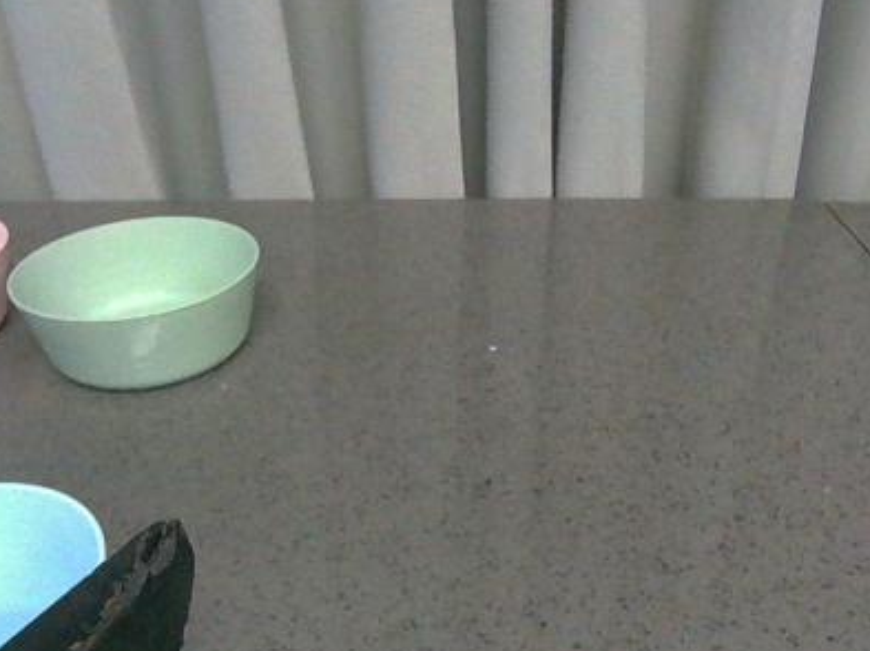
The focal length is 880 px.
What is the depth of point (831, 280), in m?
0.508
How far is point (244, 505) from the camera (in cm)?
33.8
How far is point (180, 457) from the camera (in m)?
0.365
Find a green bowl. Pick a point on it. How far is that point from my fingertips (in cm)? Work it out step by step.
Where the fingertips would meet: at (519, 538), depth ≈ 10.0 cm
Green bowl: at (162, 324), depth ≈ 38.3 cm
Ahead = object depth − fingertip depth = 38.3 − 10.0 = 28.3 cm
Right of the fingertips ≈ -13.3 cm
Down from the fingertips ≈ -3.0 cm
Distance = √(ahead² + right² + down²) = √(28.3² + (-13.3)² + (-3.0)²) = 31.4 cm
